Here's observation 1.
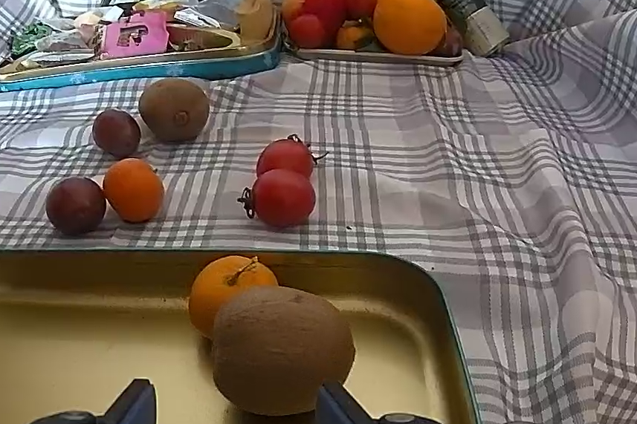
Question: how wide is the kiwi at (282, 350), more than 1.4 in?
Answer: yep

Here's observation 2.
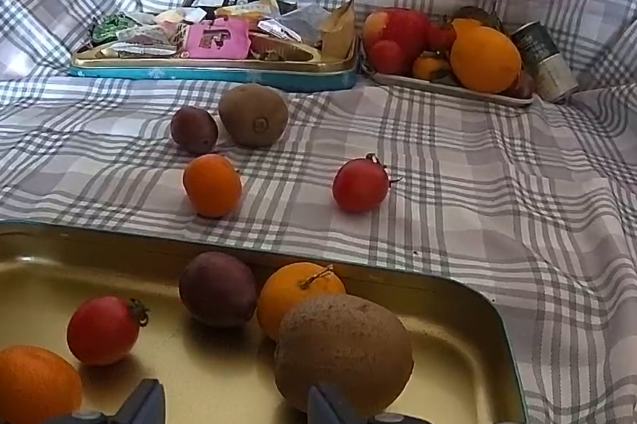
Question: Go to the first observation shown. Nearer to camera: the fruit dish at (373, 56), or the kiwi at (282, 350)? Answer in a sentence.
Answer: Comparing the fruit dish at (373, 56) and the kiwi at (282, 350), the smaller distance from the camera belongs to the kiwi.

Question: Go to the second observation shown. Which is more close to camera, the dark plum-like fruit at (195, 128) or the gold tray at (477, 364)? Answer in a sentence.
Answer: The dark plum-like fruit at (195, 128) and the gold tray at (477, 364) differ in depth, and the closer of them is the gold tray.

